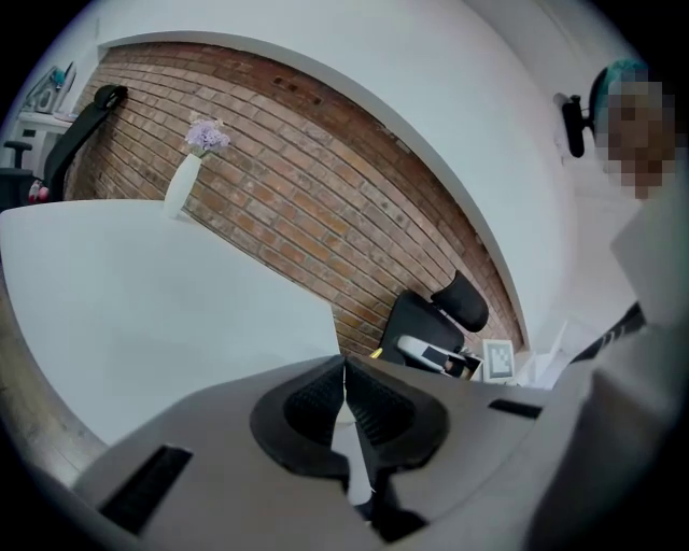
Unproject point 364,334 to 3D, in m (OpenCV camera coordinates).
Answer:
(0.095, 0.294, 0.773)

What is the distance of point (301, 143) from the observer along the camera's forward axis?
0.480 m

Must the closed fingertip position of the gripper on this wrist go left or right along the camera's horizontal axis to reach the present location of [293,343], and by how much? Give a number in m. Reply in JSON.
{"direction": "left", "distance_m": 0.127}

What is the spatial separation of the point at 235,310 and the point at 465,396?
39.2 cm

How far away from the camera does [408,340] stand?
23.3 cm

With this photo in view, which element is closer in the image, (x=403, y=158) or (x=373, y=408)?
(x=373, y=408)

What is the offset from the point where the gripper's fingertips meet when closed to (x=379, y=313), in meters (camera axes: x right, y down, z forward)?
(0.155, 0.131, 0.640)

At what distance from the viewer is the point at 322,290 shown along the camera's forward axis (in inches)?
26.06

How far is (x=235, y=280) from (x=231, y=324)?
16.7 centimetres

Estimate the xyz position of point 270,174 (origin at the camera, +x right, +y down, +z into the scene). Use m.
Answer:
(-0.266, -0.358, 0.496)

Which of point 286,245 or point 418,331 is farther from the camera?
point 418,331

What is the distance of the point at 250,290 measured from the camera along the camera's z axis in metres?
0.409

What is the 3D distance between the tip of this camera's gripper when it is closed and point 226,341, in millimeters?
257

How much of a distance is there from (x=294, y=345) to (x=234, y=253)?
1.305ft

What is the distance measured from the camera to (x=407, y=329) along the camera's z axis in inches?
25.56

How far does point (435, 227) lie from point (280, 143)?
2.359ft

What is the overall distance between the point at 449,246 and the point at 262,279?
824 millimetres

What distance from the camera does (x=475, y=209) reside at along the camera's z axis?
0.538 m

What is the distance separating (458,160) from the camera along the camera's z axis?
0.449 meters

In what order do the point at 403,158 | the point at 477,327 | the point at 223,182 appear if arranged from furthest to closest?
the point at 477,327
the point at 403,158
the point at 223,182

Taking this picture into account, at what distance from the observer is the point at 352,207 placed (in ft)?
1.910

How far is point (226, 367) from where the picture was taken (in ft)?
0.646

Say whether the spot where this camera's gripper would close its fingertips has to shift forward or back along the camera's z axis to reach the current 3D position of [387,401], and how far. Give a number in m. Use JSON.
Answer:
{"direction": "back", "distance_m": 0.043}

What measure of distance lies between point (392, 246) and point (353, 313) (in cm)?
34.1

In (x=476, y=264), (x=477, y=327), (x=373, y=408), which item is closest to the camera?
(x=373, y=408)

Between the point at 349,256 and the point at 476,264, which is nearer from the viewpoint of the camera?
the point at 349,256

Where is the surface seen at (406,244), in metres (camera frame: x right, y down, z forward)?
(0.263, -0.130, 0.668)
